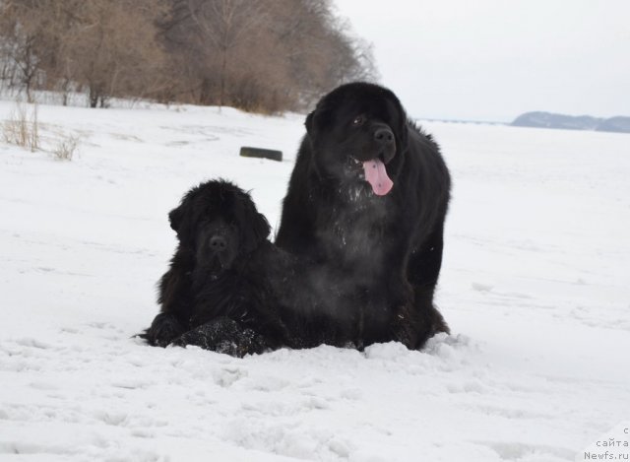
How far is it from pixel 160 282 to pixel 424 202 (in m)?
1.79

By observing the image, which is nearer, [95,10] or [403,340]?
[403,340]

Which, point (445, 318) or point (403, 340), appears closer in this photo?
point (403, 340)

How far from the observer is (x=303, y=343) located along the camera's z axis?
466cm

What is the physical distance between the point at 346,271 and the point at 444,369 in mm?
857

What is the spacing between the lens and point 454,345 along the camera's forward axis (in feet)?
15.8

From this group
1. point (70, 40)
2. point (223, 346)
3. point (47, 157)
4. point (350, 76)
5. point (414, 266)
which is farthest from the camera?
point (350, 76)

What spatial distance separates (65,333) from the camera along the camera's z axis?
4.12 m

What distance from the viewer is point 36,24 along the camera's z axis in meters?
25.6

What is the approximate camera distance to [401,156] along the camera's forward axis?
4.55 m

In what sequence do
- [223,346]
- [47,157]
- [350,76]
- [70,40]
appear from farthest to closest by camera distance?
[350,76]
[70,40]
[47,157]
[223,346]

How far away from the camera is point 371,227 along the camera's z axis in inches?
177

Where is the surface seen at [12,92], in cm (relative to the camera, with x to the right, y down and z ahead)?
(-1015, -466, 2539)

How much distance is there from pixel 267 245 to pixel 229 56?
3539cm

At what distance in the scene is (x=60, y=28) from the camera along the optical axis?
1033 inches

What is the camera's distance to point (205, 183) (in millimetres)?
4695

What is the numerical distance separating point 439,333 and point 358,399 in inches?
65.7

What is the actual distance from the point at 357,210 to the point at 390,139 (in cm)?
48

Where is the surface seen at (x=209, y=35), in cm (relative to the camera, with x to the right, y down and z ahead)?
(-564, -1038, 4031)

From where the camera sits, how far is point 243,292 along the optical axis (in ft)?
14.9

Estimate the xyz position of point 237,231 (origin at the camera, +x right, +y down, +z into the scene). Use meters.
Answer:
(-0.46, 0.00, 4.54)

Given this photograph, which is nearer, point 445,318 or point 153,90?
point 445,318

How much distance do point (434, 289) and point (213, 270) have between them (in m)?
1.82
